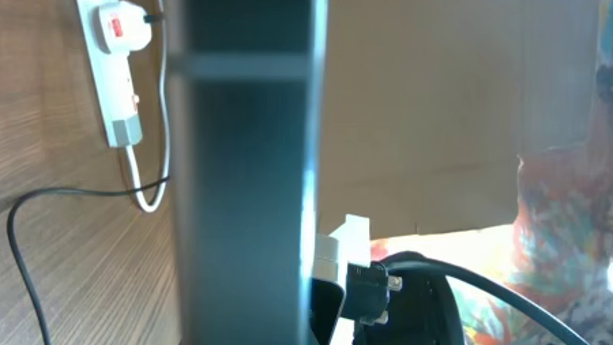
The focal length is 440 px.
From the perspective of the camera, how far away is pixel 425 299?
25.7 cm

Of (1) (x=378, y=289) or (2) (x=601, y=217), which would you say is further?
(2) (x=601, y=217)

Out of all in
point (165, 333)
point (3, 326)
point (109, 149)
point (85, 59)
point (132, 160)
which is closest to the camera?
point (3, 326)

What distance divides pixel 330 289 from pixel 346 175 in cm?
76.9

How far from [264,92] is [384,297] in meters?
0.135

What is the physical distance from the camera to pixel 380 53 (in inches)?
33.14

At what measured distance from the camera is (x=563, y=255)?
2678 mm

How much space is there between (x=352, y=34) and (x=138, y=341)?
625 mm

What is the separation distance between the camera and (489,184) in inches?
37.83

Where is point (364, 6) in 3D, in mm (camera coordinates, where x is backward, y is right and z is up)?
(-810, 103, 302)

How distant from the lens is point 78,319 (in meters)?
0.358

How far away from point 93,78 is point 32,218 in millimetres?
184

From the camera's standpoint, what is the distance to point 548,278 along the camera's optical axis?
2.728m

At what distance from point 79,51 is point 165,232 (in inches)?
11.51

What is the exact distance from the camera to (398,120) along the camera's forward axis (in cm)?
89.1

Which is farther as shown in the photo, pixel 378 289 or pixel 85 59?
pixel 85 59

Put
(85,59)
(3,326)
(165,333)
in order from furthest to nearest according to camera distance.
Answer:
(165,333) > (85,59) > (3,326)

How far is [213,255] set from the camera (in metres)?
0.055

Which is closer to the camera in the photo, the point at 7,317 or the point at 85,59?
the point at 7,317

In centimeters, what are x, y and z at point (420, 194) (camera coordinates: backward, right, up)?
(-95.5, 23.4, -4.5)

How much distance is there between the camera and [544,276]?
2719mm

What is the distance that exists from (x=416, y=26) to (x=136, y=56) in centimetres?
51.1

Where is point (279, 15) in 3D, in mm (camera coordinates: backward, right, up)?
(-49, -3, 18)
